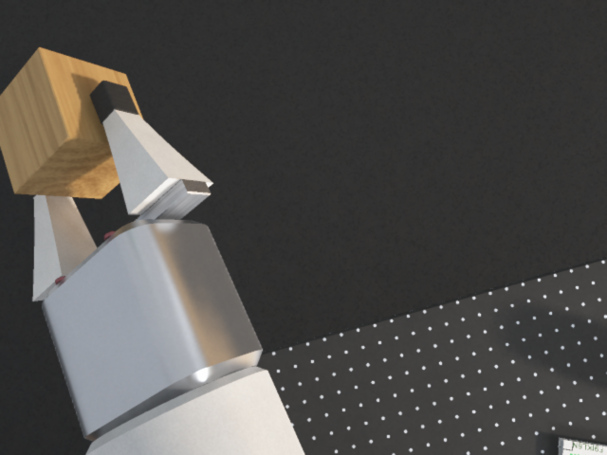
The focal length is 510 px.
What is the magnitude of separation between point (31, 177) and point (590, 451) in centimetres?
59.2

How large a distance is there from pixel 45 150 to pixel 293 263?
39.75 inches

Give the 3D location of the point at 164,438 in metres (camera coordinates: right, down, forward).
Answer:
(-0.041, 0.063, 0.153)

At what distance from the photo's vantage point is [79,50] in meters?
1.286

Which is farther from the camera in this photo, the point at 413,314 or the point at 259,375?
the point at 413,314

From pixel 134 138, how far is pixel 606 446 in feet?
1.923

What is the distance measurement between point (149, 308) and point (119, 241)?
1.01 inches

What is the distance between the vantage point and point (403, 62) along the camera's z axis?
1.284 m

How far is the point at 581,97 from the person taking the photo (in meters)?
1.270

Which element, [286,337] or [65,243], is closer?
[65,243]

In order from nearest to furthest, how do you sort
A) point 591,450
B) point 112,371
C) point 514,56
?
point 112,371 → point 591,450 → point 514,56

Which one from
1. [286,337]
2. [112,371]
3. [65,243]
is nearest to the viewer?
[112,371]

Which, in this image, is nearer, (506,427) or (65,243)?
(65,243)

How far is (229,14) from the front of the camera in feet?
4.280

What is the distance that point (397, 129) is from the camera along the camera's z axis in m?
1.254

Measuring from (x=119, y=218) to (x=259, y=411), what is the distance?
3.712 feet

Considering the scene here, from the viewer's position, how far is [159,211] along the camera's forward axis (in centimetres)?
18.5

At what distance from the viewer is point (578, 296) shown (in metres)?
0.581

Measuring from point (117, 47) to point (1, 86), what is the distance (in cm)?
29.9

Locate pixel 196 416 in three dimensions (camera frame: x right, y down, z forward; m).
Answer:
(-0.033, 0.058, 0.156)

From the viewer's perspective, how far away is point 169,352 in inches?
6.36

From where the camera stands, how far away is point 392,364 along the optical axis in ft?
1.863

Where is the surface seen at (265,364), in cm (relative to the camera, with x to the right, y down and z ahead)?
(-4.3, 15.2, 56.7)
